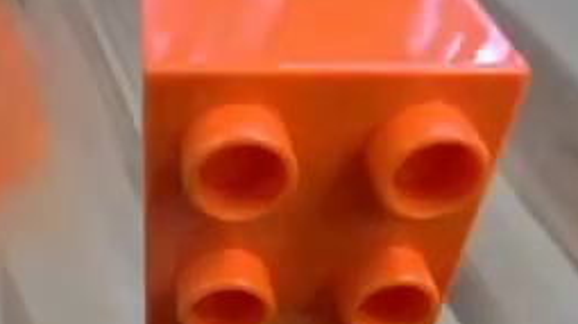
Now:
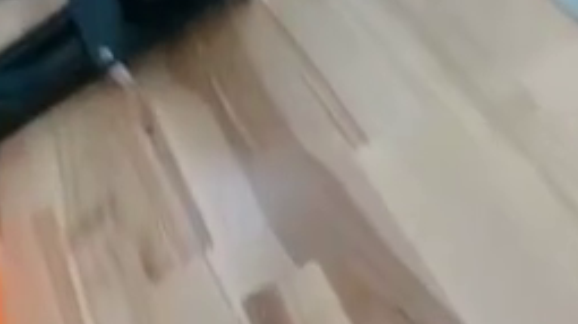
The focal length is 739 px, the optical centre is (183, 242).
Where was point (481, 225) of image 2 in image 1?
out of view
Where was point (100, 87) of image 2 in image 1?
out of view
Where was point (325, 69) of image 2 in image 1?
out of view
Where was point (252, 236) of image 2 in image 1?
out of view
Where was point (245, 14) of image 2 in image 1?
out of view
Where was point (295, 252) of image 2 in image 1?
out of view
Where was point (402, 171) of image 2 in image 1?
out of view
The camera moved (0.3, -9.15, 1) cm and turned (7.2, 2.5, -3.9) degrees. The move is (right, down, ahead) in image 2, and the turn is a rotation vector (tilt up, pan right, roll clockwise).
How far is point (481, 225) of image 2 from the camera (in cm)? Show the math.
Same point in image 1: out of view, so can't triangulate
Depth ≈ 34.4 cm
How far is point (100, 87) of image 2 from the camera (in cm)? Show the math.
Same point in image 1: out of view, so can't triangulate
Depth ≈ 51.9 cm
